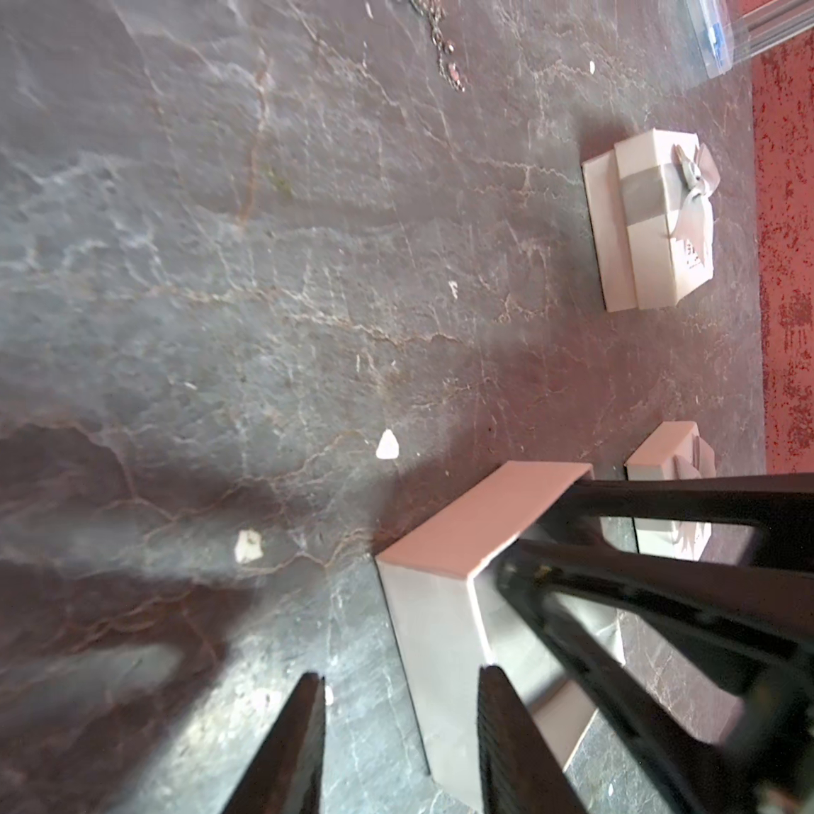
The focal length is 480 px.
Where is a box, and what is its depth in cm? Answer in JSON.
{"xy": [650, 187], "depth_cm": 22.3}
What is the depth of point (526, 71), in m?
0.206
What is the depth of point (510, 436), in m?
0.187
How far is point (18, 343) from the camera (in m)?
0.081
